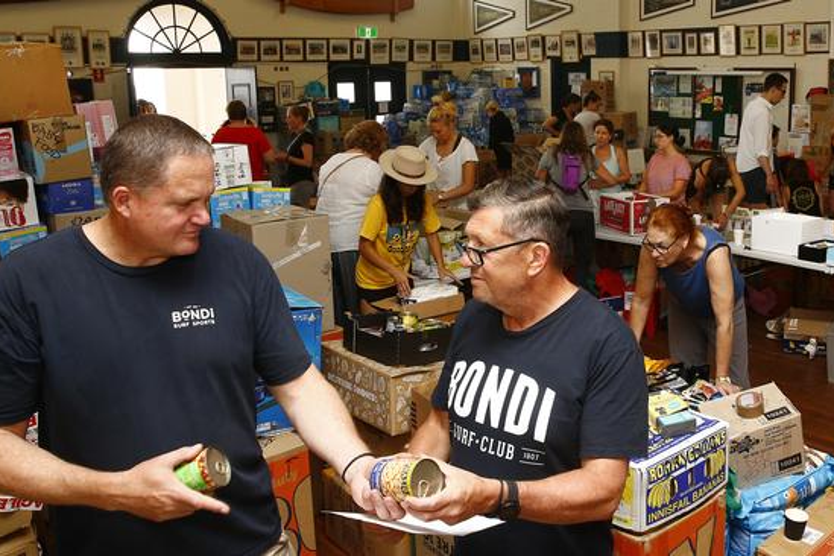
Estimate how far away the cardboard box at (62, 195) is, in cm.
485.2
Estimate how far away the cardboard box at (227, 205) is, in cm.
467.2
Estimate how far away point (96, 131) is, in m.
5.609
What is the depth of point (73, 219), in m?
4.832
